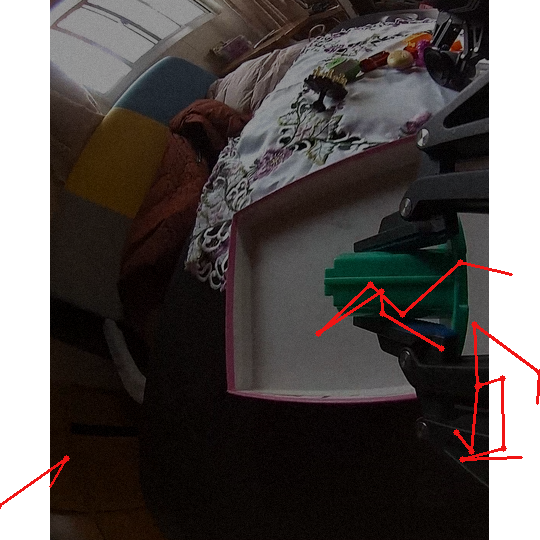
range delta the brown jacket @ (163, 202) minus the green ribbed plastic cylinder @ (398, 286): 55 centimetres
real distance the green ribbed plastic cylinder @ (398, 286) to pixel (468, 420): 6 centimetres
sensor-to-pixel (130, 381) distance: 46 centimetres
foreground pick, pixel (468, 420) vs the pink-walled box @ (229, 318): pixel (468, 420)
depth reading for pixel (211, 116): 58 centimetres
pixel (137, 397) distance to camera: 44 centimetres
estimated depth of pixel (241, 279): 24 centimetres
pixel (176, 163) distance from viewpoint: 62 centimetres
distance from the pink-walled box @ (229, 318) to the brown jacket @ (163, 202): 55 centimetres
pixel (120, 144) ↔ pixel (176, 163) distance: 32 centimetres
